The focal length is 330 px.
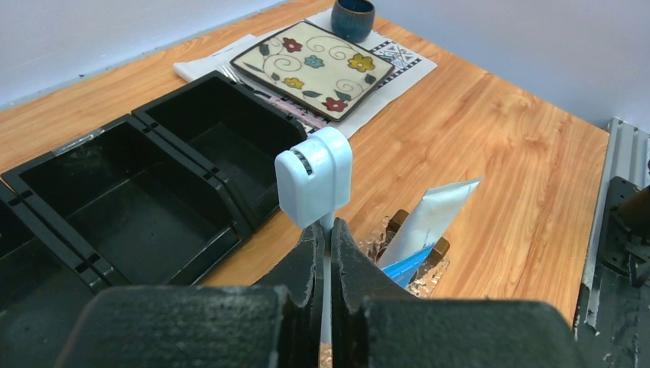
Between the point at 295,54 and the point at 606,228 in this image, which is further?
the point at 295,54

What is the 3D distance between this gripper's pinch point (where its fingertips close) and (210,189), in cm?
20.5

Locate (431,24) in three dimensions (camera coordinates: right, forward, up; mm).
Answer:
(238, 778, 383)

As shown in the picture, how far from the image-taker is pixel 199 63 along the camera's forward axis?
0.532m

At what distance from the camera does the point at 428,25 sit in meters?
0.783

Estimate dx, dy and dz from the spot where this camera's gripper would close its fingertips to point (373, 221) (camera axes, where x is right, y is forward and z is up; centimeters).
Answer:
(5.4, 26.6, -2.5)

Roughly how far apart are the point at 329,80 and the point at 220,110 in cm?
19.8

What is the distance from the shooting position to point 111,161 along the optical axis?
354mm

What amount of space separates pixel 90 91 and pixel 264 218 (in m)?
0.339

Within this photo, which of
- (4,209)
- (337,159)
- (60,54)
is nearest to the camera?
(337,159)

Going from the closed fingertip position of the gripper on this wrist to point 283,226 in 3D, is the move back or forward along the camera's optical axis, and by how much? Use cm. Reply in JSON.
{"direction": "forward", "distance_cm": 23.9}

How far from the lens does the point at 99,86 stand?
47.6 centimetres

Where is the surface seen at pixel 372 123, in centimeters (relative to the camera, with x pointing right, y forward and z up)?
(6.6, 52.9, 10.1)

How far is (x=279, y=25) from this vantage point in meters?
0.667

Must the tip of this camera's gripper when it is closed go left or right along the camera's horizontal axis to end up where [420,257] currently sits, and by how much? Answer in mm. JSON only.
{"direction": "right", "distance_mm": 57}

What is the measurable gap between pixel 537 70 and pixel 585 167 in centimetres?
26.5

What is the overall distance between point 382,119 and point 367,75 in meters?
0.099

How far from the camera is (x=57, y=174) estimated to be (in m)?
0.310

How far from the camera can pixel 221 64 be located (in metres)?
0.540

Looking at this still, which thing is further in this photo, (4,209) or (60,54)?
(60,54)

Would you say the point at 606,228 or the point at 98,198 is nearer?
the point at 98,198

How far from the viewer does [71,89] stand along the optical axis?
0.461 metres

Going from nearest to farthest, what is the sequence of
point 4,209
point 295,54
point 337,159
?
point 337,159 → point 4,209 → point 295,54

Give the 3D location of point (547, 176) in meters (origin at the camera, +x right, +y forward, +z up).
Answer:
(0.346, 0.525, 0.017)

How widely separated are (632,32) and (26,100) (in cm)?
97.2

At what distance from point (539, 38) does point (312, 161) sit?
780 mm

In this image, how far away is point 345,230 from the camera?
0.413 ft
